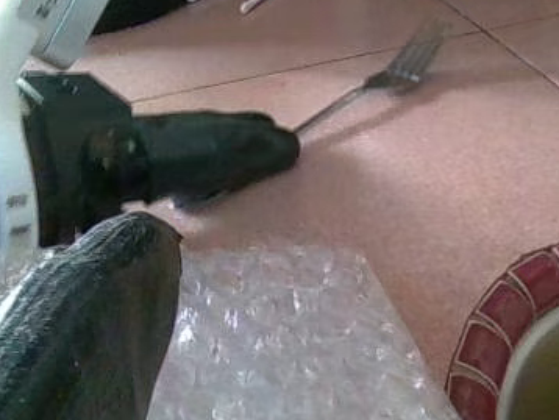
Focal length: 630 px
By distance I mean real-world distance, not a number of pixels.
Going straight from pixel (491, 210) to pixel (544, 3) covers 8.2 in.
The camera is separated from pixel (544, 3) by 14.8 in.
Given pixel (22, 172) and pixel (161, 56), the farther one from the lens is pixel (161, 56).
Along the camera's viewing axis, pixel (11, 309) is 2.8 in out.
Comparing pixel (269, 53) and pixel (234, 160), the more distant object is pixel (269, 53).
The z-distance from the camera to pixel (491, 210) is 9.4 in.
